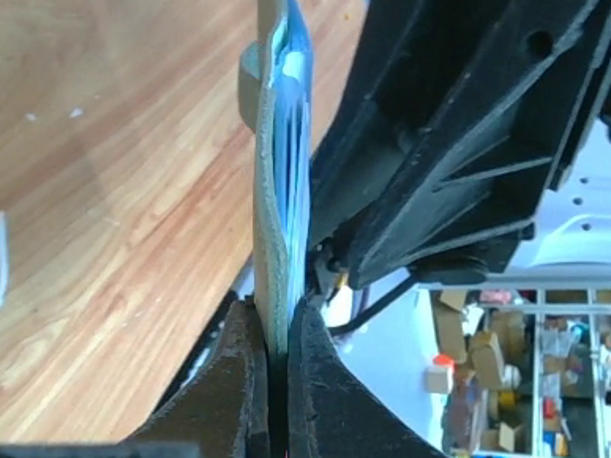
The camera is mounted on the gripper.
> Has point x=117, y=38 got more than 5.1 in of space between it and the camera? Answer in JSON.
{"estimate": true}
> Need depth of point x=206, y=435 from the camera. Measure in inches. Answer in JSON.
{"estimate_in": 3.1}
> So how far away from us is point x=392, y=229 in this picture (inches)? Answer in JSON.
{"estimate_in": 7.6}
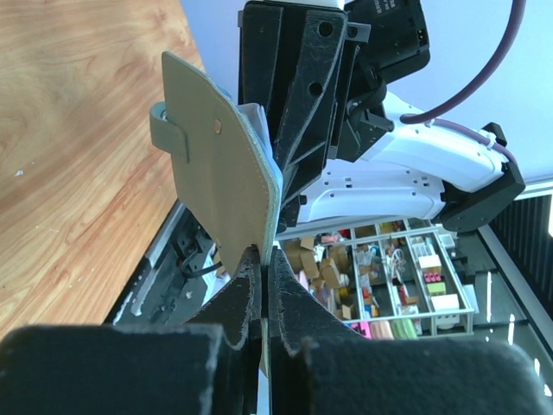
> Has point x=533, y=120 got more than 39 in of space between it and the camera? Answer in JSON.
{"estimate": false}
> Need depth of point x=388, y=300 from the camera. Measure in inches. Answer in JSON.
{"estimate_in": 185.2}
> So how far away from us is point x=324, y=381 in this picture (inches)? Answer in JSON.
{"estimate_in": 1.3}
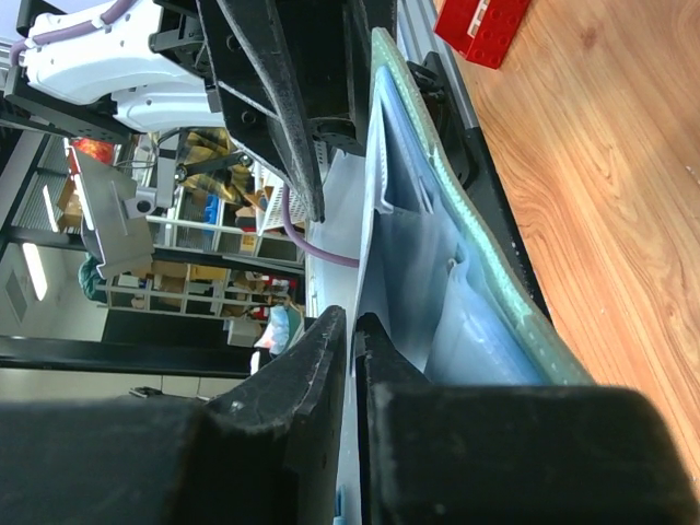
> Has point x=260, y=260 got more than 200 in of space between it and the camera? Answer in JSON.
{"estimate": false}
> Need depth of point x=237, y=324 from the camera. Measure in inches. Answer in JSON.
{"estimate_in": 209.2}
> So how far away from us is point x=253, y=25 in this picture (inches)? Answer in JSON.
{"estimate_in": 6.0}
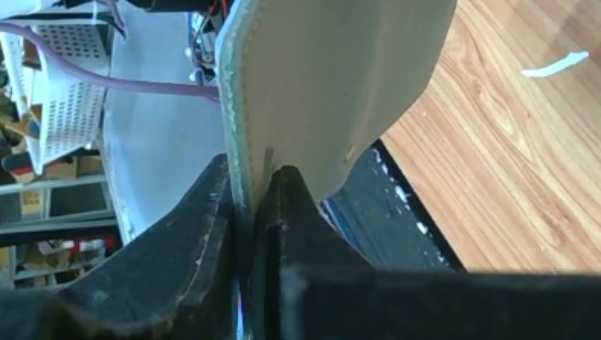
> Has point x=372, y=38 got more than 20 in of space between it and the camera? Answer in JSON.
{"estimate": false}
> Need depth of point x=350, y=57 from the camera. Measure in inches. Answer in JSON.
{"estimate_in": 6.3}
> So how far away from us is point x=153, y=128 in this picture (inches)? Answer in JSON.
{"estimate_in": 31.3}
